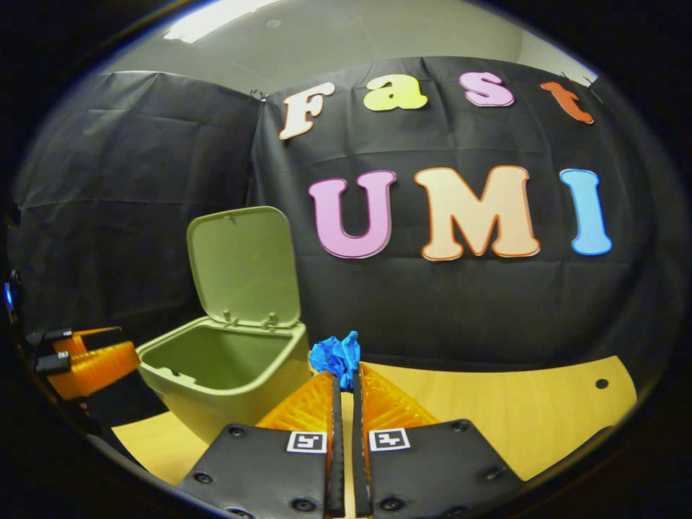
The range from the camera to the point at 441,407 is 36.3 cm.
Looking through the camera, the crumpled paper near 336,355 is about 14.2 cm away.
The distance of the crumpled paper near 336,355 from the desktop near 499,419 is about 43.2 cm.
In camera coordinates, the desktop near 499,419 has a depth of 27.9 cm.
A straight line from the point at 414,193 to the point at 426,244 would be 17.8 cm long.
